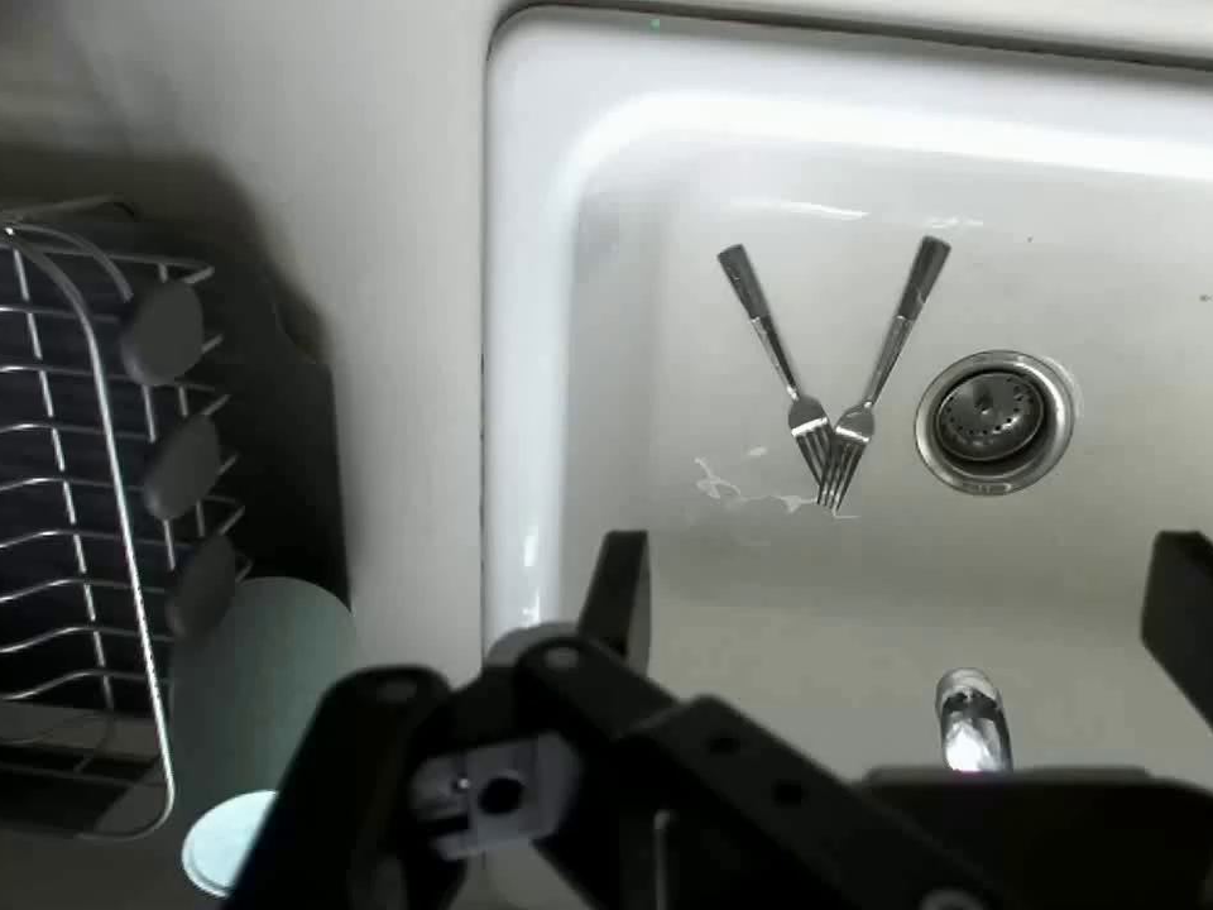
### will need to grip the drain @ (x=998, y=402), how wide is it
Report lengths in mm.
91 mm

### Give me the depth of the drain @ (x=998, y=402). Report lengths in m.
0.560 m

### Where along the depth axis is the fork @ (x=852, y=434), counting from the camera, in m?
0.598 m

